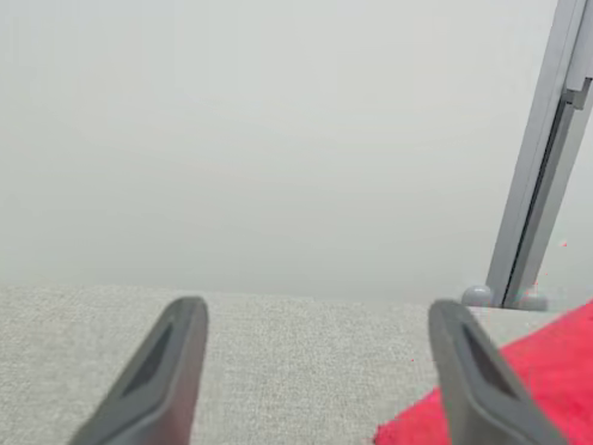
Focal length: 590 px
Q: From where the camera stands, is the spot at pixel x=454, y=357 or the spot at pixel x=160, y=75 closer?
A: the spot at pixel x=454, y=357
Q: Please tell me the depth of the spot at pixel x=323, y=227 as seen from the camera.
A: 70.0 cm
Q: What's the range from the camera to the spot at pixel x=540, y=140?
A: 65.7 cm
Q: Next: the spot at pixel x=407, y=189 or the spot at pixel x=221, y=330, which is closer to the camera?
A: the spot at pixel x=221, y=330
Q: What's the depth to the spot at pixel x=514, y=85?
A: 63.2 cm
Q: How far apart are the spot at pixel x=160, y=75 and the spot at pixel x=454, y=357 in real space, point to point?
A: 60.5 cm
